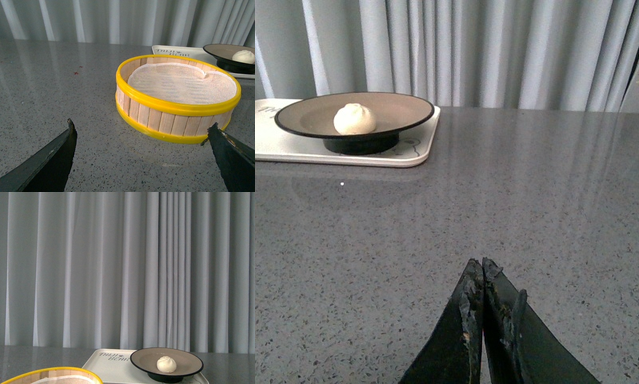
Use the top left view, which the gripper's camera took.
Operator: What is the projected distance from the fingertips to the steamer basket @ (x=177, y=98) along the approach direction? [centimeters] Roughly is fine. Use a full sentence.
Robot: In the pointing direction, the distance still to close between the jaws and the steamer basket @ (x=177, y=98) is 17 cm.
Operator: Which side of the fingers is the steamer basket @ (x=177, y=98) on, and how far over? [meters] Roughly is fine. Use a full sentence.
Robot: With respect to the gripper tips, the lateral displacement of the steamer basket @ (x=177, y=98) is 0.08 m to the right.
